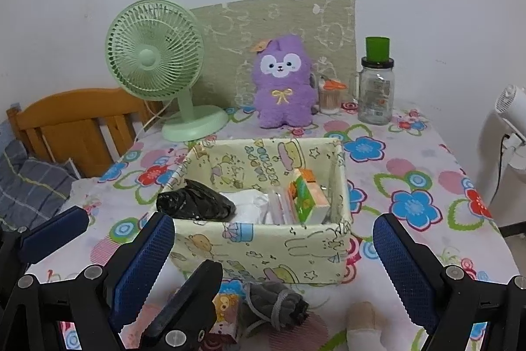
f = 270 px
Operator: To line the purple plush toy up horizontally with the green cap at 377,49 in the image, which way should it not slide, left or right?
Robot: left
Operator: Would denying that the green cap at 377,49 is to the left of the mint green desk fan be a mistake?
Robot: no
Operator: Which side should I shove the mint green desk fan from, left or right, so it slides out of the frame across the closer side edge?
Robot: right
